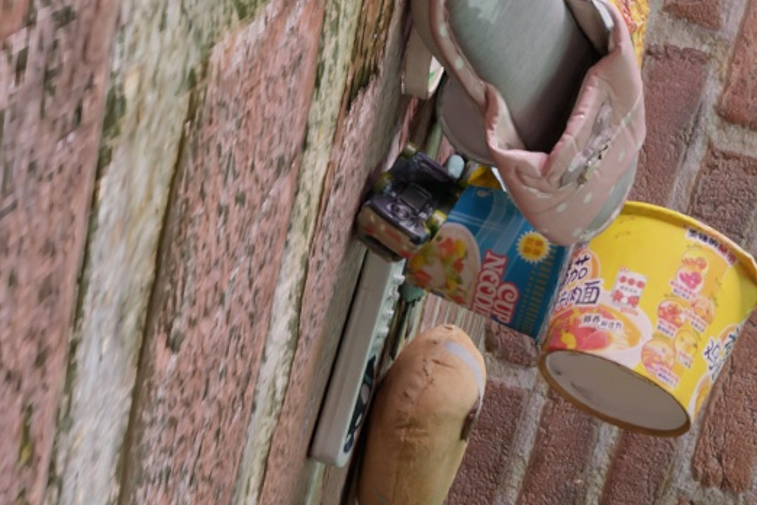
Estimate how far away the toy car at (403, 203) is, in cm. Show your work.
Opposite edges: (435, 159), (377, 248)
Actual size parallel to the image plane ≈ 5.6 cm
Apparent size = √((435 - 377)² + (248 - 159)²) = 106 px
Focal length ≈ 1330 px
Depth = focal length × actual size / apparent size = 1330 × 5.6 / 106 = 70.3 cm
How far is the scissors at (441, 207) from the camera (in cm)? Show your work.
Opposite edges: (463, 167), (401, 333)
Actual size parallel to the image plane ≈ 13.1 cm
Apparent size = √((463 - 401)² + (333 - 167)²) = 177 px
Depth = focal length × actual size / apparent size = 1330 × 13.1 / 177 = 98.4 cm
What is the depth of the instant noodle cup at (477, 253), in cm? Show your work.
Opposite edges: (407, 259), (546, 322)
Actual size parallel to the image plane ≈ 10.0 cm
Apparent size = √((546 - 407)² + (322 - 259)²) = 153 px
Depth = focal length × actual size / apparent size = 1330 × 10.0 / 153 = 86.9 cm
